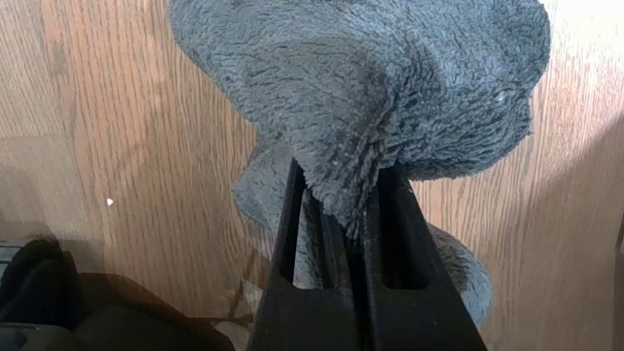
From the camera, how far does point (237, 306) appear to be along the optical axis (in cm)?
57.0

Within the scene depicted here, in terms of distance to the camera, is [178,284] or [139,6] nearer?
[139,6]

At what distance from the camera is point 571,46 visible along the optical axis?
452 mm

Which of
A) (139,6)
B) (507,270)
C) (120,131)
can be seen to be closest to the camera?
(139,6)

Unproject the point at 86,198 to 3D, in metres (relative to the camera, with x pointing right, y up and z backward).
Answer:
(-0.254, -0.025, -0.514)

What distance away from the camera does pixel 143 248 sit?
53.8cm

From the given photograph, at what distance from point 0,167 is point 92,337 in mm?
219

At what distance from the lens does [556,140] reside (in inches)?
19.36

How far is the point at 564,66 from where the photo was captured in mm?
460

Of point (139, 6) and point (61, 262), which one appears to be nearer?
point (139, 6)

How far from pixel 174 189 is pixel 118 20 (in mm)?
184

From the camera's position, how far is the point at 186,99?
1.540 ft

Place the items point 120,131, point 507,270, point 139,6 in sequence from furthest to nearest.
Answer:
1. point 507,270
2. point 120,131
3. point 139,6

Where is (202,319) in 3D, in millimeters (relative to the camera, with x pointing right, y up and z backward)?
(-137, -179, -577)

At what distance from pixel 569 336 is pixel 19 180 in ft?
2.256

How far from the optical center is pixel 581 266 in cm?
55.4

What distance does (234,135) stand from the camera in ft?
1.593

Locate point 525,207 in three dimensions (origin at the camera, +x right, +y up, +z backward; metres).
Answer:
(0.239, -0.035, -0.523)

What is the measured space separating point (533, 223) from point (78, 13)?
0.532 m

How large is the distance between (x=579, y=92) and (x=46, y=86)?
547mm

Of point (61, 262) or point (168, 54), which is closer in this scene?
point (168, 54)

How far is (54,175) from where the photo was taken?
19.79 inches

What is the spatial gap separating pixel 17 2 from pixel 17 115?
0.116 meters
